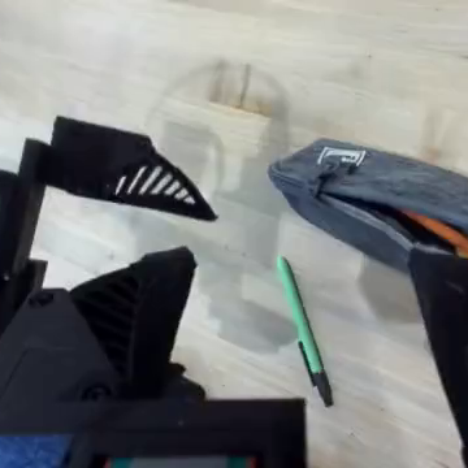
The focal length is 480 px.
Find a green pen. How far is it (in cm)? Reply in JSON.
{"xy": [308, 346], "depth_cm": 44.6}
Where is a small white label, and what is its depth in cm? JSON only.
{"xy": [351, 156], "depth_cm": 37.9}
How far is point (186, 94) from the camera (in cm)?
50.7
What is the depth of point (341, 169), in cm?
36.0
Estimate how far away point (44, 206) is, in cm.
59.0
